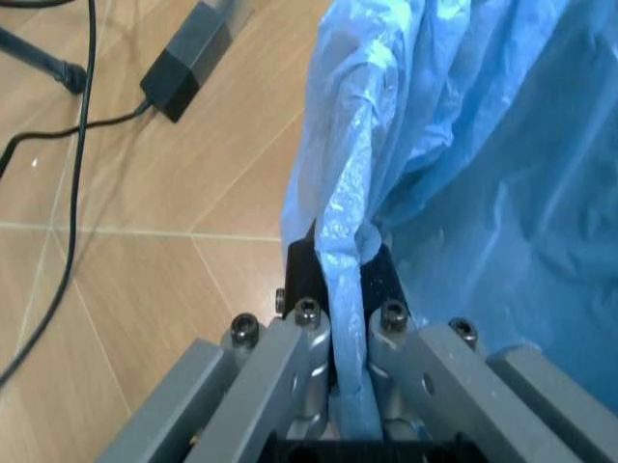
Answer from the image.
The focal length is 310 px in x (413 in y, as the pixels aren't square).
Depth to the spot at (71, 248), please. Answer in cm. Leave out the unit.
37.9
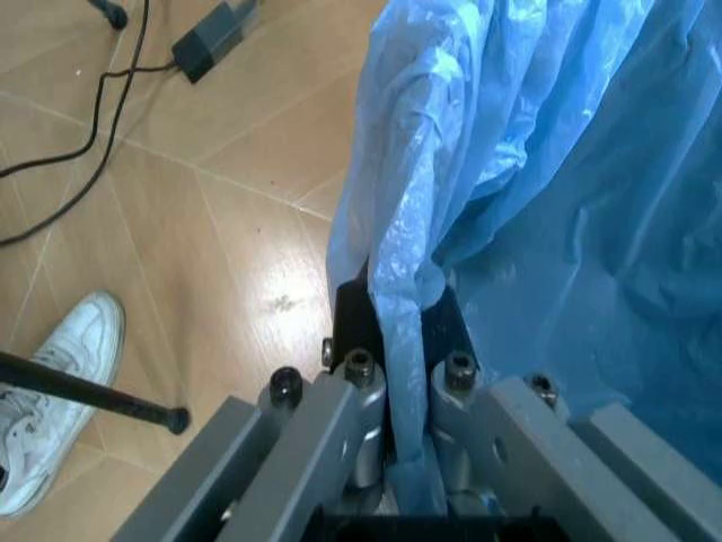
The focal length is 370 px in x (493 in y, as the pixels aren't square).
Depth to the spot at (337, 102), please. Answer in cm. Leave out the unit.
70.8
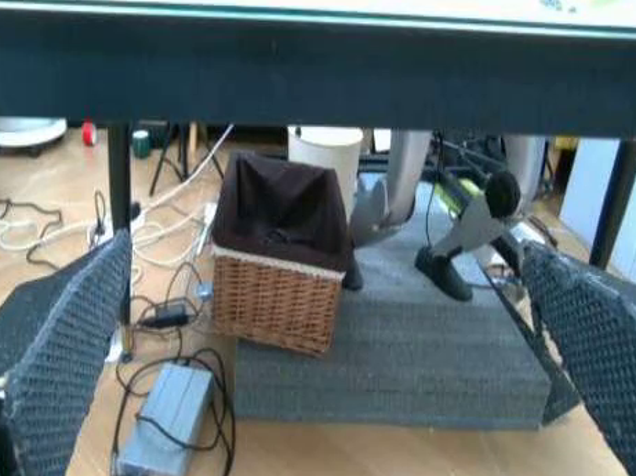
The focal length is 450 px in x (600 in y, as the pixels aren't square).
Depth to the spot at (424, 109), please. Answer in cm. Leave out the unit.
23.6
